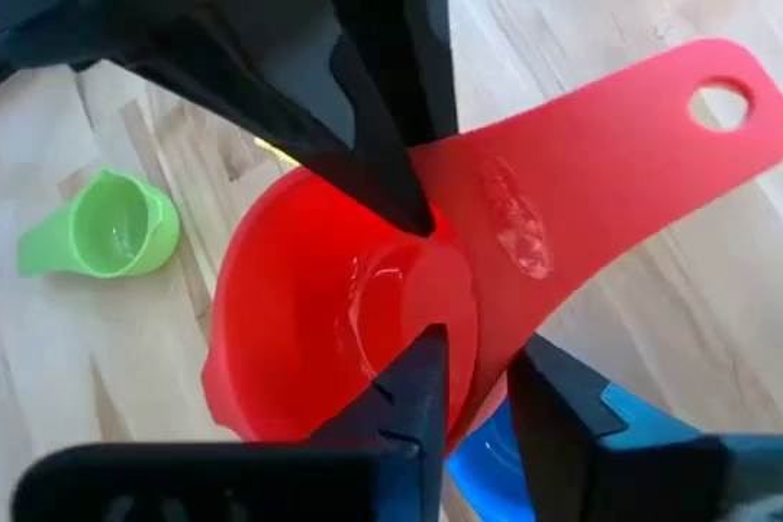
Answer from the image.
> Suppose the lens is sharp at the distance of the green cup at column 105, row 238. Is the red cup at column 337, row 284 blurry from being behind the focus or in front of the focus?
In front of the focus.
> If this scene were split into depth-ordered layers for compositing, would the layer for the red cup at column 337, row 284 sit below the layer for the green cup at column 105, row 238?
No.
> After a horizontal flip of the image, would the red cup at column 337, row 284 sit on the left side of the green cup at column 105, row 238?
Yes.
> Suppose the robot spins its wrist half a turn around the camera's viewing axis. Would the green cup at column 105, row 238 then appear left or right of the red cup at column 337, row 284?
Right.
